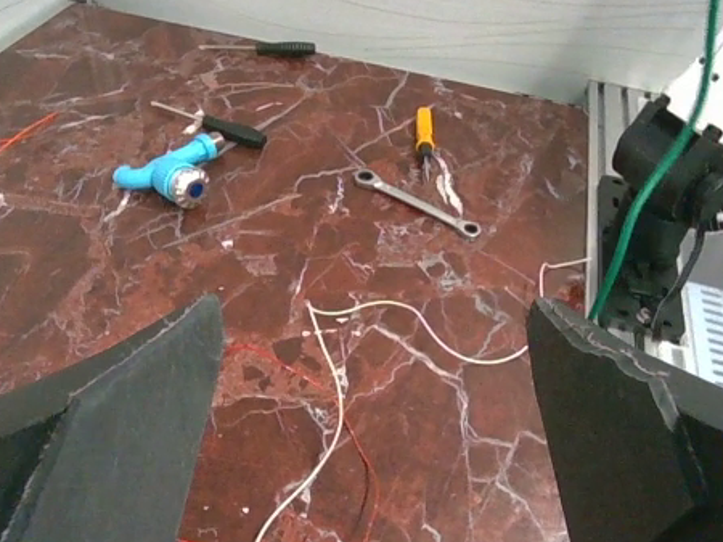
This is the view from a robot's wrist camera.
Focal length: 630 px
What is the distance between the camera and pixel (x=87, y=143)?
63.3 centimeters
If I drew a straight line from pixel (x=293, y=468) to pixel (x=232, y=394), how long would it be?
7.1 centimeters
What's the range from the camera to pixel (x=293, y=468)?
42.3 centimeters
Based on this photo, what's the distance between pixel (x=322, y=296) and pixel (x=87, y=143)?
30.8 centimeters
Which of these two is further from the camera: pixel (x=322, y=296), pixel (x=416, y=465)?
pixel (x=322, y=296)
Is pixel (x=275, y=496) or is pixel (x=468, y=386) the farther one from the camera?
pixel (x=468, y=386)
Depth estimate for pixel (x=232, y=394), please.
45.7 centimeters
